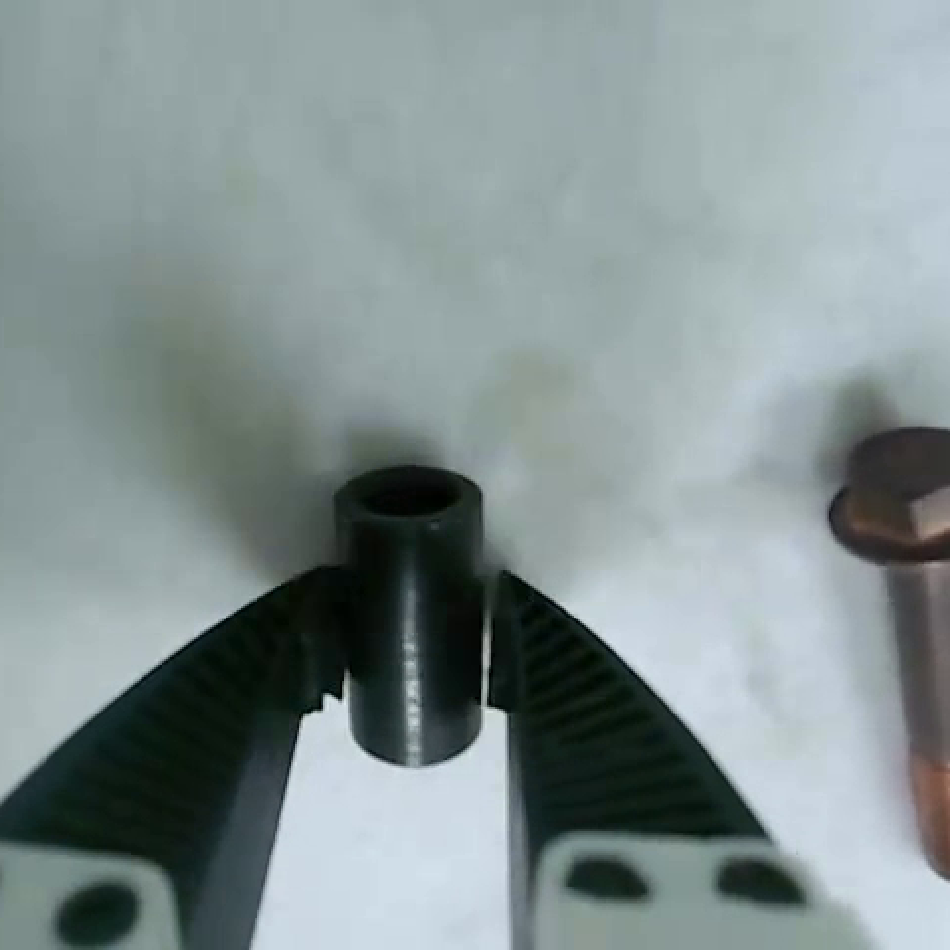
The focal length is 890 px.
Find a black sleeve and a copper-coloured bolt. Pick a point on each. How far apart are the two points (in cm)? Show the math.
Black sleeve: pixel (412, 594), depth ≈ 12.3 cm
Copper-coloured bolt: pixel (935, 654), depth ≈ 12.6 cm
Offset across the image ≈ 7.4 cm
Depth offset = 12.6 - 12.3 = 0.3 cm
Total distance = √(offset across the image² + depth offset²) = √(7.4² + 0.3²) = 7.4 cm
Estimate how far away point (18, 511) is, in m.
0.135
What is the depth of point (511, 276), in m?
0.120
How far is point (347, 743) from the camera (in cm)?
15.4
